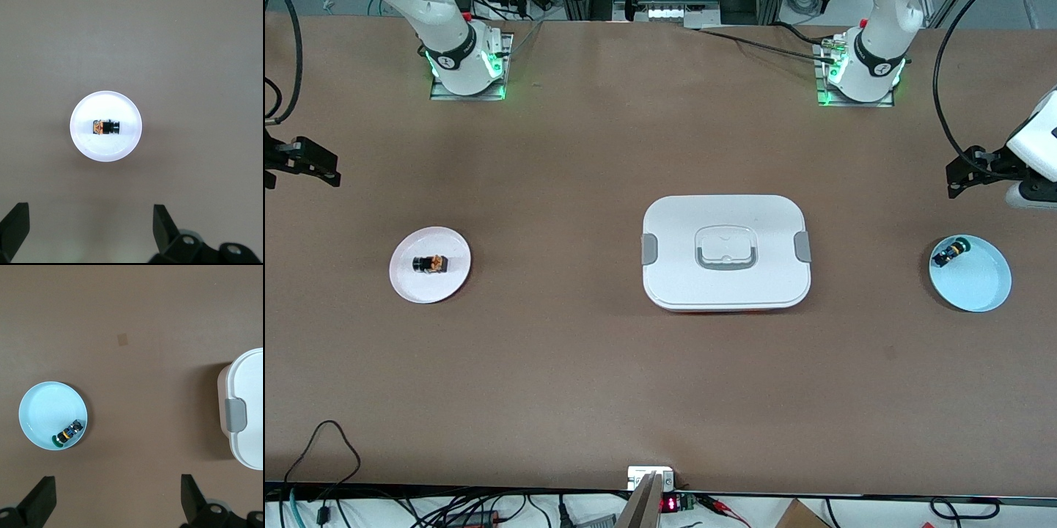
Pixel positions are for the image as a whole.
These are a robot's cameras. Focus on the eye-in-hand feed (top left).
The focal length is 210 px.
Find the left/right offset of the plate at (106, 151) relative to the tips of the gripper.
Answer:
Best guess: 0.5 inches right.
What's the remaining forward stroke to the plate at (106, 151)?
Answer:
16.0 inches in the pointing direction.
